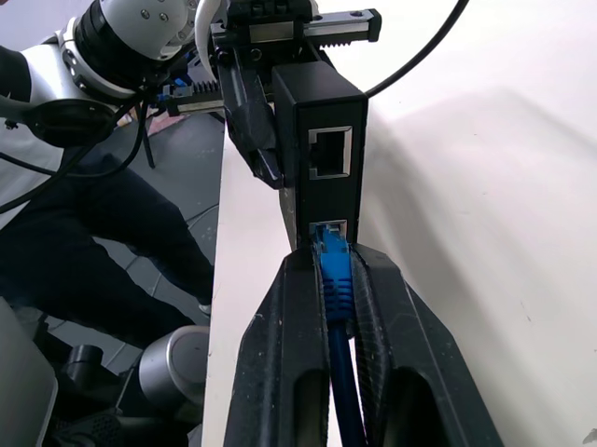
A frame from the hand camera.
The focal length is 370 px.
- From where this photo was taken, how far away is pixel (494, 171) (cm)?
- 22.3 cm
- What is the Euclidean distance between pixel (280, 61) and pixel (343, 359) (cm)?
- 11.6 cm
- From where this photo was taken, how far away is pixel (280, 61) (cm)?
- 14.4 cm
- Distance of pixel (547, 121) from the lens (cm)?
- 23.3 cm
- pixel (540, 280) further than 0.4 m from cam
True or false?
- False
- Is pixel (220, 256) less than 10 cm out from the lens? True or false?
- False
